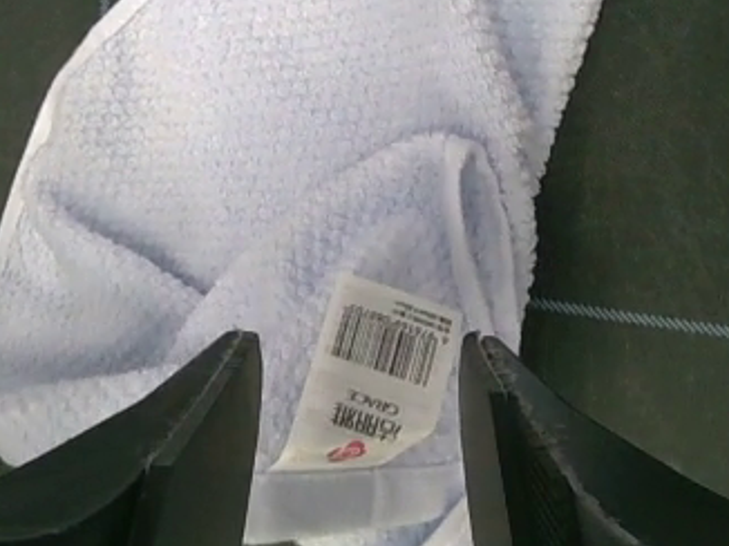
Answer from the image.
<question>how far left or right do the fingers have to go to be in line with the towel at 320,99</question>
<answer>Estimate: 1.2 centimeters to the left.</answer>
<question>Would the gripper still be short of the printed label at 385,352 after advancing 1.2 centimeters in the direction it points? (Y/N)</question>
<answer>Y</answer>
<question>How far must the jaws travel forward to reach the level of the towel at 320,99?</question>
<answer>Still 10.9 centimeters.</answer>
